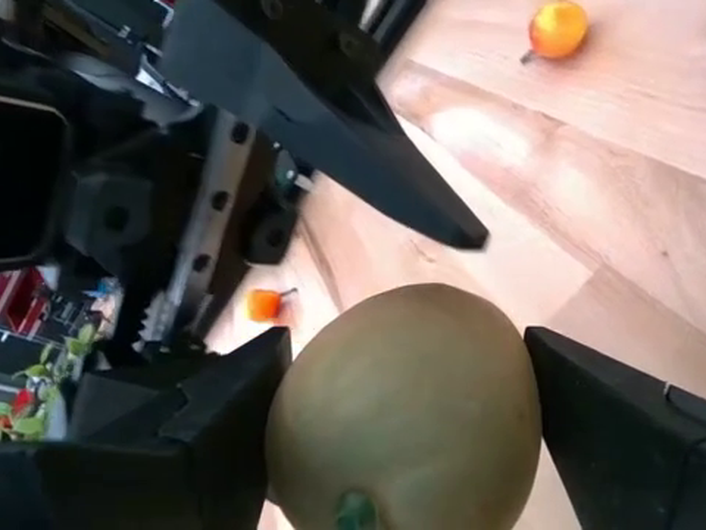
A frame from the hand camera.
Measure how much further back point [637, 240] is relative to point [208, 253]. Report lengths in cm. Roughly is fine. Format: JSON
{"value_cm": 4}

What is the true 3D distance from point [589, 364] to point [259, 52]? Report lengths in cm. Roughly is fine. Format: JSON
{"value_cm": 9}

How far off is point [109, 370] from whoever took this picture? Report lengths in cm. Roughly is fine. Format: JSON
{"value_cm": 14}

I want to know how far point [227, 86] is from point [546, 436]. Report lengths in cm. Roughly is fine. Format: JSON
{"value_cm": 10}

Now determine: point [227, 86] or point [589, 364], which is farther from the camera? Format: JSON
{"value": "point [227, 86]"}

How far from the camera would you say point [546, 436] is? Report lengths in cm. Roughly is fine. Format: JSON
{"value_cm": 9}

